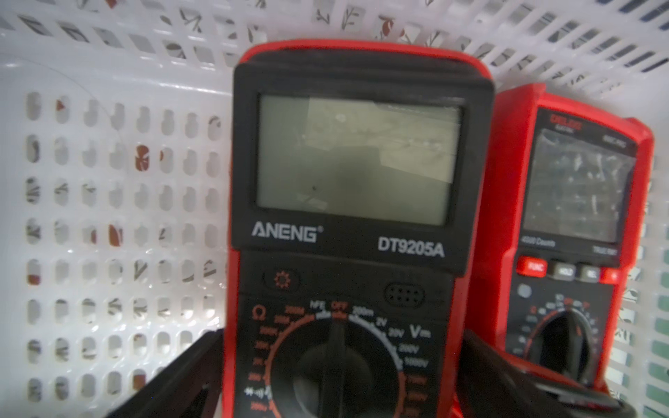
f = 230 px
- Which side of the fingers is the ANENG multimeter @ (361, 125) on, and how far over?
- right by 0.3 inches
- Does the hand have to go higher or lower in its camera image to point at the ANENG multimeter @ (361, 125)?
(A) up (B) down
- (A) up
